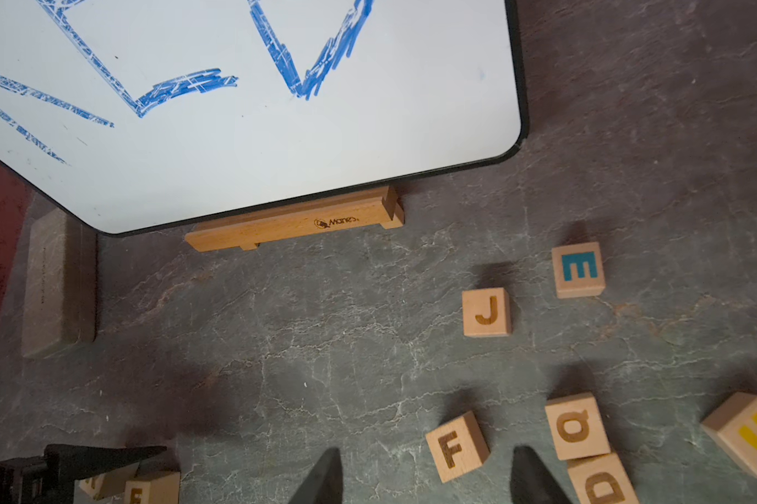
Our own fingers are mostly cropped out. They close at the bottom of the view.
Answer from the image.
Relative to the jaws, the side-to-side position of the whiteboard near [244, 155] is 0.133 m left.
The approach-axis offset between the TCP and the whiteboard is 0.211 m.
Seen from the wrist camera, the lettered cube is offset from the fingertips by 0.090 m right.
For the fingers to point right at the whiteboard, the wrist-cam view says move up.
